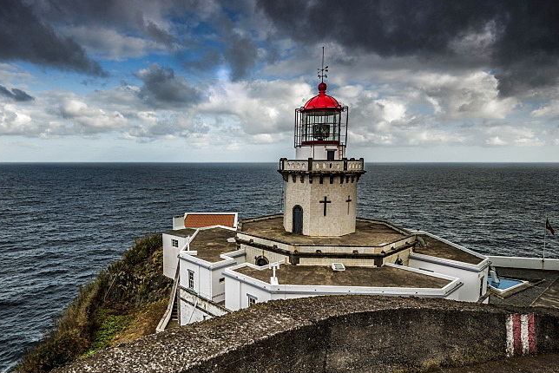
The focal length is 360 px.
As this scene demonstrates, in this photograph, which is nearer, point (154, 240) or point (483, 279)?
point (483, 279)

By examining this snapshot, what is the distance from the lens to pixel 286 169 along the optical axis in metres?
21.5

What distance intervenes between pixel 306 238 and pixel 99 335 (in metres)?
13.8

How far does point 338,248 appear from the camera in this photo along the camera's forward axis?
62.2 feet

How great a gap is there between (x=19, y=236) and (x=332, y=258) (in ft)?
152

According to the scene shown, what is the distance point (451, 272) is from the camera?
782 inches

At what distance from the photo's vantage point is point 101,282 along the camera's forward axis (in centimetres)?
2646

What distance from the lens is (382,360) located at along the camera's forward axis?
19.8ft

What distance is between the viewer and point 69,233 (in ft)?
157

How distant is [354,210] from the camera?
2207cm

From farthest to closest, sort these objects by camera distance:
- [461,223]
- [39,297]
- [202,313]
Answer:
[461,223] > [39,297] > [202,313]

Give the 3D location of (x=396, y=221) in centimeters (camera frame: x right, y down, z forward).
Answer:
(1849, 598, 6157)

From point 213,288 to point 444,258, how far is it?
12743mm

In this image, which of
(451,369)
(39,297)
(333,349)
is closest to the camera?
(333,349)

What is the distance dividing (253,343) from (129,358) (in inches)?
58.5

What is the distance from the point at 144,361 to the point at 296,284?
12398 mm

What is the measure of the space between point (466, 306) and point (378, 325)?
2.28 m

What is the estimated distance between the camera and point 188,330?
4613 millimetres

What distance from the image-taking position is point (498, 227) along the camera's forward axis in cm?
5913

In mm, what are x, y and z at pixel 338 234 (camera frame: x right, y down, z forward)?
(3318, 2898, 21569)

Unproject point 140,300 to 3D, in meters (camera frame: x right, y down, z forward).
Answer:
(-10.44, 8.57, 25.15)

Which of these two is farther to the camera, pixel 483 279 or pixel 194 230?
pixel 194 230

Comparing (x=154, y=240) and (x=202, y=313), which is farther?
(x=154, y=240)
